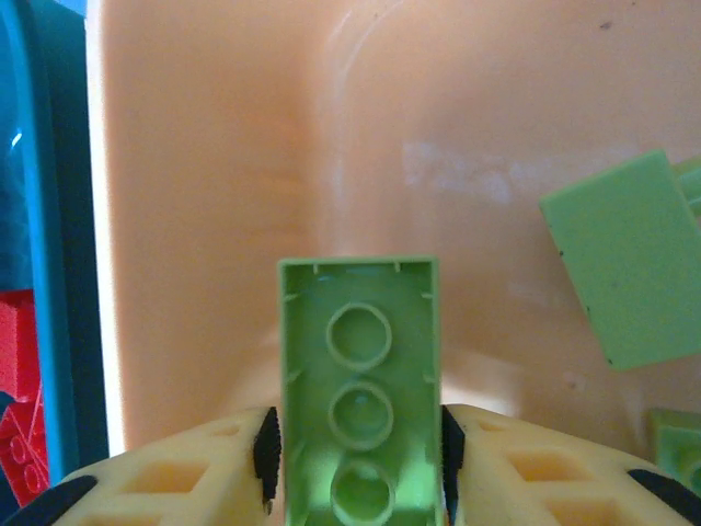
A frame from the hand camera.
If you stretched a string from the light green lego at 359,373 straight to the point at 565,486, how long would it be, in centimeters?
4.1 centimeters

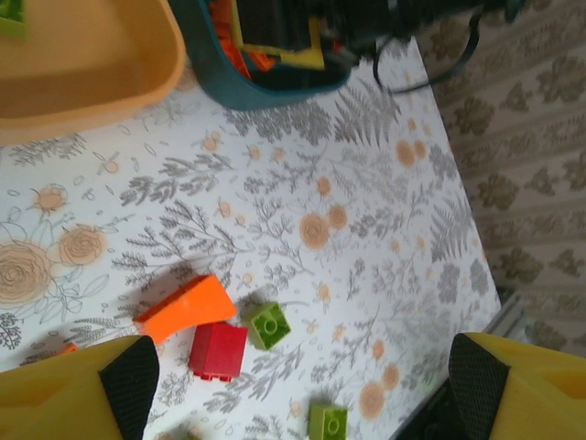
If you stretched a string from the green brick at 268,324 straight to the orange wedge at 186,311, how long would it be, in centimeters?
8.5 centimeters

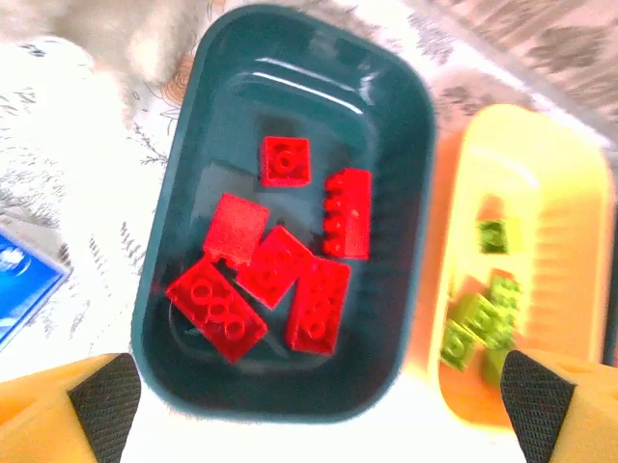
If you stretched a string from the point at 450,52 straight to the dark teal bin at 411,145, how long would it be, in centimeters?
14.8 centimeters

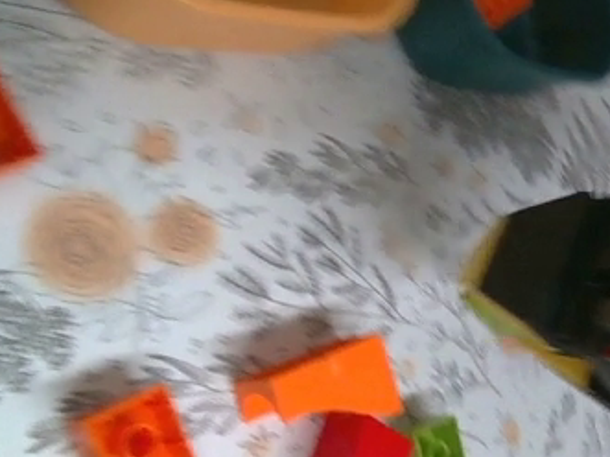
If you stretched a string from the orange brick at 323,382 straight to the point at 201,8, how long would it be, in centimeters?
15.2 centimeters

